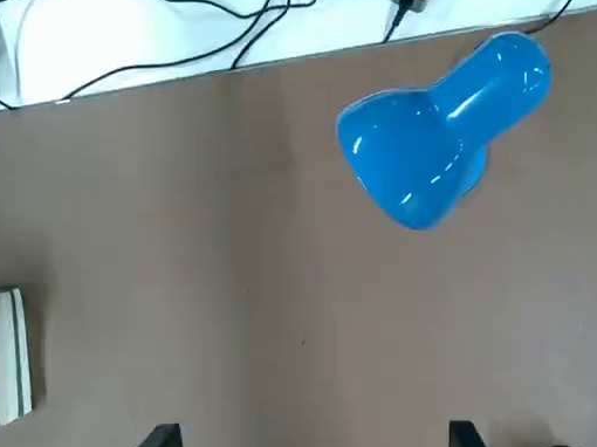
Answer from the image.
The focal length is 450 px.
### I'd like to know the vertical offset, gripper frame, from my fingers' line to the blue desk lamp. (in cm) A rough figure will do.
up 13

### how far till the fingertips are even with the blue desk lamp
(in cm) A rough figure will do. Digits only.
15

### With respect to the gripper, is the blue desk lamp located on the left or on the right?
right

